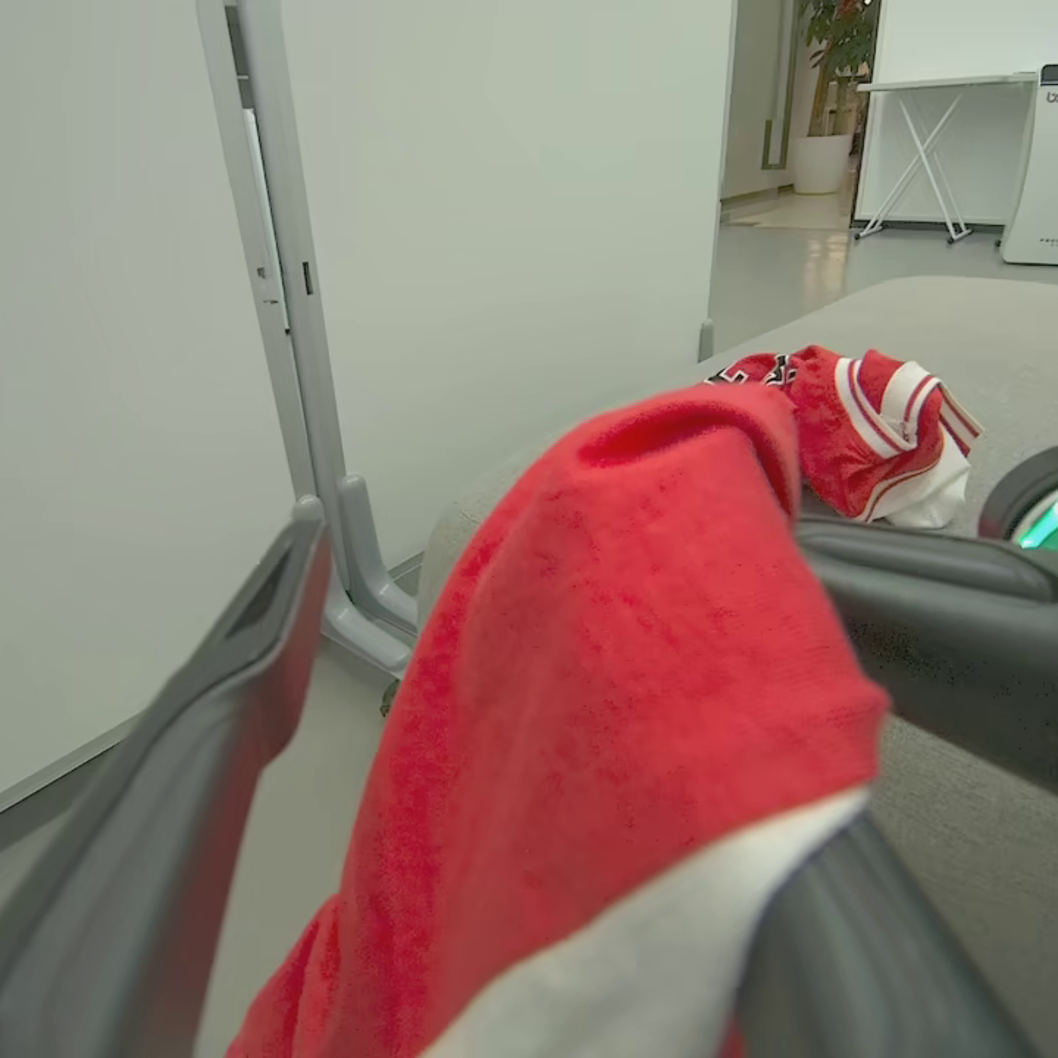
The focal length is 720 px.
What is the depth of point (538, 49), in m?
0.935
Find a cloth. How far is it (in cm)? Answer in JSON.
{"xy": [882, 423], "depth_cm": 42.5}
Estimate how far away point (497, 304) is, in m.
1.018
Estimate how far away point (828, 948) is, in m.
0.054
